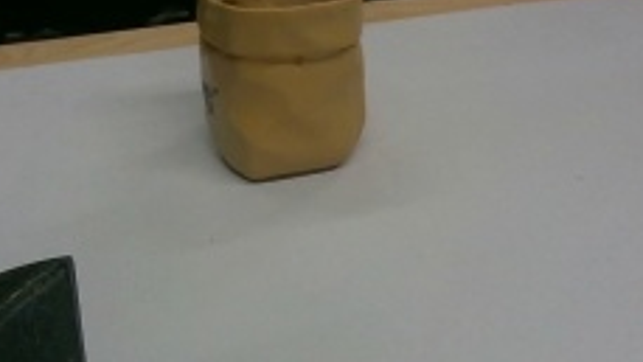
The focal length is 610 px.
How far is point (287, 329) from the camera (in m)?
0.211
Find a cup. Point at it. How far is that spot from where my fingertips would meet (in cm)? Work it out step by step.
Where the fingertips would meet: pixel (377, 299), depth ≈ 11.4 cm
Cup: pixel (282, 21), depth ≈ 22.7 cm
Forward = object depth - fingertip depth = 22.7 - 11.4 = 11.3 cm
Right of the fingertips ≈ -2.6 cm
Down from the fingertips ≈ -9.6 cm
Straight-line distance = √(forward² + right² + down²) = √(11.3² + (-2.6)² + (-9.6)²) = 15.1 cm
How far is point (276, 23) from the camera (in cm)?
22.7
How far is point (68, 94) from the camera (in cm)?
34.5
